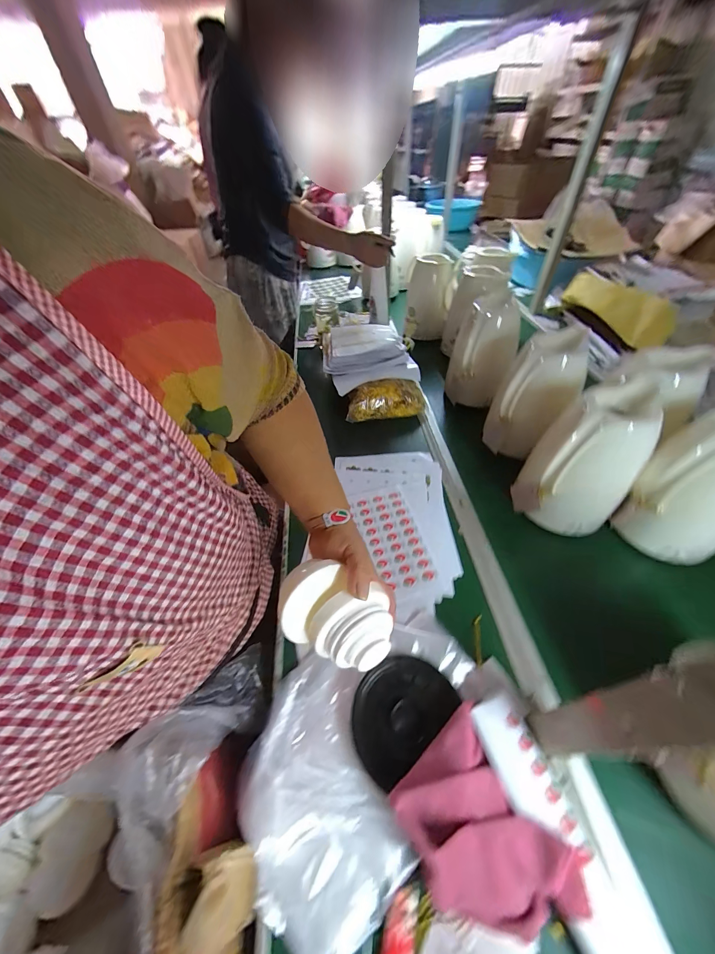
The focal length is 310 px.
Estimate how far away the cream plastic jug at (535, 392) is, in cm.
64.7
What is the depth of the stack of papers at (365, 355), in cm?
87.7
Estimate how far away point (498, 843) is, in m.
0.288
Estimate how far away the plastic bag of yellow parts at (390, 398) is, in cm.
79.7
